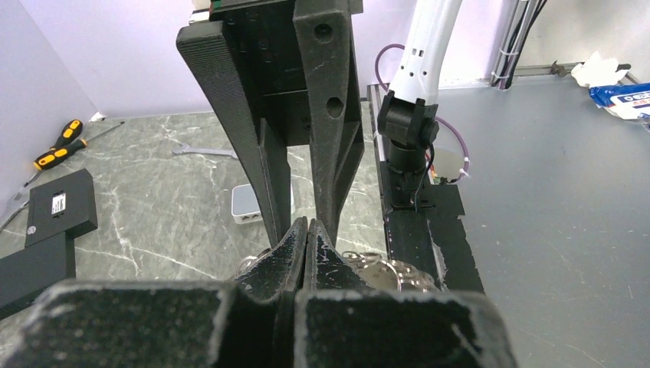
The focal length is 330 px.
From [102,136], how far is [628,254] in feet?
3.33

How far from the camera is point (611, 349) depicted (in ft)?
1.23

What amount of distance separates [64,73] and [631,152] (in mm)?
1195

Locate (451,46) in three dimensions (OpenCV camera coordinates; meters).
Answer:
(0.284, -0.310, 0.730)

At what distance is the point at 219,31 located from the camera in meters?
0.14

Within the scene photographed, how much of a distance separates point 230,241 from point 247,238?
0.03 metres

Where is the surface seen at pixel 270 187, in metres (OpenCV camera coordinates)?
(-0.027, 0.001, 0.167)

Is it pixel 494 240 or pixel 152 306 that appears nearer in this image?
pixel 152 306

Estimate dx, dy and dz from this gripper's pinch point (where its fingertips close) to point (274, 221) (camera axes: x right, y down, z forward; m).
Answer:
(-0.020, 0.001, 0.021)

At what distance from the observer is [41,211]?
0.58 meters

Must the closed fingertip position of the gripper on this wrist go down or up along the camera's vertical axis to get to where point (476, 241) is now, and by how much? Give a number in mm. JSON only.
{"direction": "down", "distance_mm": 64}

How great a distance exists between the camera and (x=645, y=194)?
1.690 ft

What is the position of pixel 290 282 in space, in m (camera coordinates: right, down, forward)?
(-0.008, 0.023, 0.079)

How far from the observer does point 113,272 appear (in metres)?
0.51

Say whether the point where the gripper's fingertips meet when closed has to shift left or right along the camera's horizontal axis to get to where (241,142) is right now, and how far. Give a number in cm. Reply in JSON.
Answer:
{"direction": "left", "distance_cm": 3.5}

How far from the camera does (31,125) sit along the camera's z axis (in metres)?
0.69

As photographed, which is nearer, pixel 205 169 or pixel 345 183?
pixel 345 183

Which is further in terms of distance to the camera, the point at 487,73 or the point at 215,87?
the point at 487,73

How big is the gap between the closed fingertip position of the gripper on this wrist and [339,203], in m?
0.04

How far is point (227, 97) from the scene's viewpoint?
6.06 inches

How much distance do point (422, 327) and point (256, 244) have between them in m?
0.51

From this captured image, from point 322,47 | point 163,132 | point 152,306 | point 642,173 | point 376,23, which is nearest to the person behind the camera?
point 152,306

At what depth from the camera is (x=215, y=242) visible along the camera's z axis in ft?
1.74

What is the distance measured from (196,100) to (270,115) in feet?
2.43

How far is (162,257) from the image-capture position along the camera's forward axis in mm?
520

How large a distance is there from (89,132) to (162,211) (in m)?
0.38

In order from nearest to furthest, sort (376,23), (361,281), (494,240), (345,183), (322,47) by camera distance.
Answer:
(361,281), (322,47), (345,183), (494,240), (376,23)
